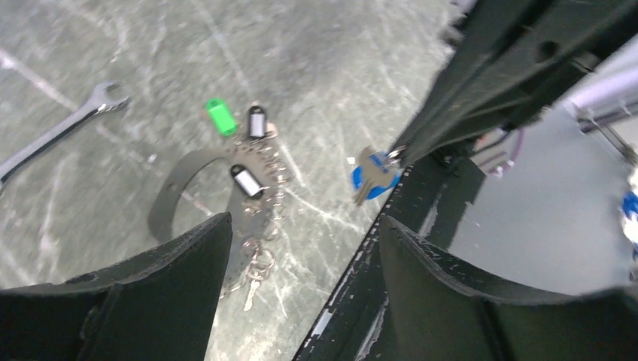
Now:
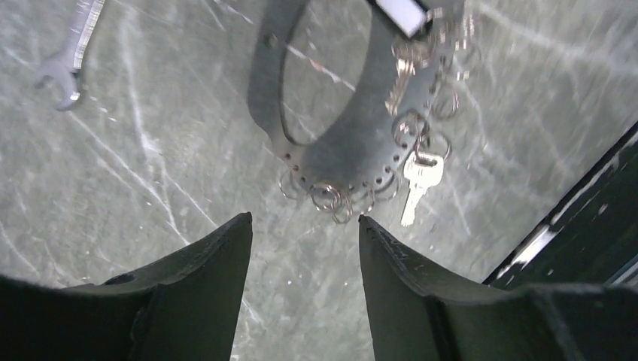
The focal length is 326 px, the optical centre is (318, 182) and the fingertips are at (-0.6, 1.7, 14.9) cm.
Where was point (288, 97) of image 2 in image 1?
[176, 221]
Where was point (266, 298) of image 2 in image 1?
out of view
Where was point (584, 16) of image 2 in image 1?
[329, 200]
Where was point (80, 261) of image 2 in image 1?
out of view
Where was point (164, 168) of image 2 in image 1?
[55, 265]
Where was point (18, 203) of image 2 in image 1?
out of view
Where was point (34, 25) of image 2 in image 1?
out of view
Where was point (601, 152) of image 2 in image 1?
[346, 264]
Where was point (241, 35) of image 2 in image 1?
[152, 181]
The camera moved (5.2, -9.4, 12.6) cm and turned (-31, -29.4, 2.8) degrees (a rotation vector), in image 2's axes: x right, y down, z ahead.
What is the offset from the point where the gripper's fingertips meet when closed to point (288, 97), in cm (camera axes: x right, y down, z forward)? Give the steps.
Same point in image 1: (176, 221)
Lens distortion: small
With the camera's turn undone = (176, 221) rotated by (31, 29.4, -2.8) degrees = (349, 39)
Parallax in x = 349 - 288 = 61 px
Pixels from centre = 349 - 318 = 31 px
Depth = (focal length · move right - pixels from centre · move ahead) / parallax = (326 · 5.2 - 31 · 12.6) / 61 = (1695.2 - 390.6) / 61 = 1304.6 / 61 = 21.4 cm
Right of the camera = (x - centre x) · depth / focal length = (288 - 318) · 21.4 / 326 = -2.0 cm
Down from the camera = (y - centre y) · depth / focal length = (97 - 182) · 21.4 / 326 = -5.6 cm
From the fingertips = (right, down, depth) - fingertips = (-2.0, -5.6, 21.4) - (-0.6, 1.7, 14.9) = (-1.4, -7.3, 6.5) cm
Between the fingers? no
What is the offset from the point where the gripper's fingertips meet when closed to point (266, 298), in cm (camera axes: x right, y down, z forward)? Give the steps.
Same point in image 1: out of view, so can't triangulate
Estimated depth ≈ 26.4 cm
Right of the camera = (x - centre x) · depth / focal length = (266 - 318) · 26.4 / 326 = -4.2 cm
Down from the camera = (y - centre y) · depth / focal length = (298 - 182) · 26.4 / 326 = 9.4 cm
From the fingertips = (right, down, depth) - fingertips = (-4.2, 9.4, 26.4) - (-0.6, 1.7, 14.9) = (-3.6, 7.7, 11.5) cm
Between the fingers? no
